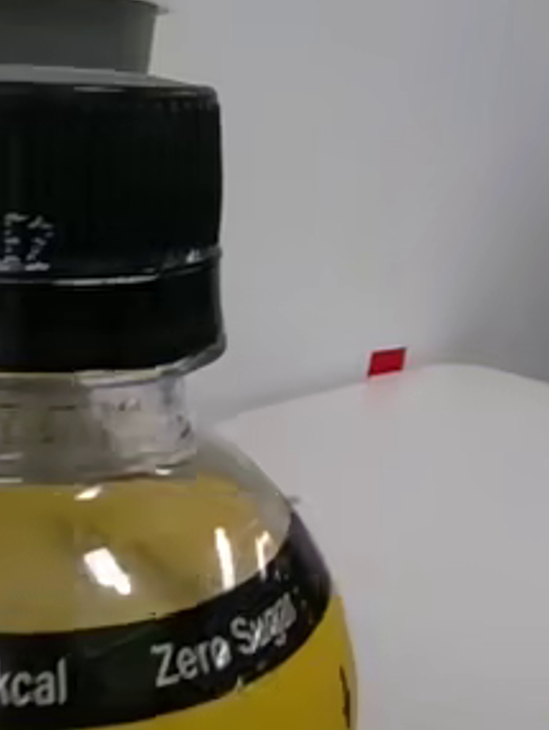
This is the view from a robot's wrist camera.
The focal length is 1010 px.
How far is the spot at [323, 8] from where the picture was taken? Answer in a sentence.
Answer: The spot at [323, 8] has a depth from the camera of 0.616 m.
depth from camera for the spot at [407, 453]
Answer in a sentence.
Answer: The range from the camera to the spot at [407, 453] is 0.607 m.
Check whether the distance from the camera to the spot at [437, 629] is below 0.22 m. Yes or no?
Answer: no
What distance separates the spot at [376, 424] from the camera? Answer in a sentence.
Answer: Along the camera's viewing axis, the spot at [376, 424] is 0.653 m out.
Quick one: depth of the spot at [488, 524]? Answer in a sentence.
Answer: The distance between the lens and the spot at [488, 524] is 0.511 m.
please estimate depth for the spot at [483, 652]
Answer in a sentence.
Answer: In this image, the depth of the spot at [483, 652] is roughly 0.392 m.
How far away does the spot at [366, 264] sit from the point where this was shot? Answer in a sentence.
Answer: The spot at [366, 264] has a depth from the camera of 0.710 m.
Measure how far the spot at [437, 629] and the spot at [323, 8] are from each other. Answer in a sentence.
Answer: The distance from the spot at [437, 629] to the spot at [323, 8] is 0.382 m.
